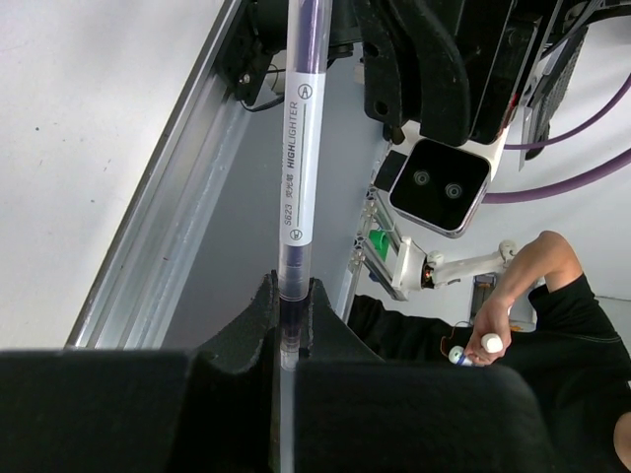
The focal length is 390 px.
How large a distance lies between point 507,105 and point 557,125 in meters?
1.07

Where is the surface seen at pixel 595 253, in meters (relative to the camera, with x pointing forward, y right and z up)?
(1.559, 1.151, -0.060)

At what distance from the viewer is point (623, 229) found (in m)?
1.37

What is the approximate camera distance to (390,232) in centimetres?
99.4

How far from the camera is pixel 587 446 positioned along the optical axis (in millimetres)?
770

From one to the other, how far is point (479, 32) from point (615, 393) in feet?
3.15

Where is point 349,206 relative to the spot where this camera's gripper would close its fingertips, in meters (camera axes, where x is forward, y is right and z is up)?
(0.637, 0.078, 0.084)

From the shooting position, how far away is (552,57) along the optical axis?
558 millimetres

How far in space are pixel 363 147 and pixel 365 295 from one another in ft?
1.47

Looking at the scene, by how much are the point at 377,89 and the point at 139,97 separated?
263 mm

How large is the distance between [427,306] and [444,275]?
495 millimetres

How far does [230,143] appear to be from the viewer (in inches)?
17.79

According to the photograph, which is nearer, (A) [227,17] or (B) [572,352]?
(A) [227,17]

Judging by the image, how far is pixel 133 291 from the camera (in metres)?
0.36

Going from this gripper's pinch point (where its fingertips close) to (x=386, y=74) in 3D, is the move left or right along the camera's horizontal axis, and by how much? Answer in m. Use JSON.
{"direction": "right", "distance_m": 0.035}

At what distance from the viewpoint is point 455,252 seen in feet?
6.01

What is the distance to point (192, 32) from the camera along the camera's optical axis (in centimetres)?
38.7

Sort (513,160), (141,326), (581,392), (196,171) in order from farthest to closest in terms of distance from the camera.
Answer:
(513,160) → (581,392) → (196,171) → (141,326)

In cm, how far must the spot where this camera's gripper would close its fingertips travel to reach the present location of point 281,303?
3.7

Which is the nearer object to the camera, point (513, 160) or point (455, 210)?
point (455, 210)

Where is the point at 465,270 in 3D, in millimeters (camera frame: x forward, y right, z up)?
(1059, 417, -87)

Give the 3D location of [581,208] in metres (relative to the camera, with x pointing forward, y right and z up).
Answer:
(1.334, 0.933, 0.107)

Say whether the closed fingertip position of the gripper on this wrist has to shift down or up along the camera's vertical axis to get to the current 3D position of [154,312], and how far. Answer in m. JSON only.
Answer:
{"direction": "down", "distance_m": 0.055}

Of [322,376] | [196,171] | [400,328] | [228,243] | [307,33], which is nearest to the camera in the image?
[322,376]

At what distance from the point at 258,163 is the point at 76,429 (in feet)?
1.61

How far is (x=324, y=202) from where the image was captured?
68.8 cm
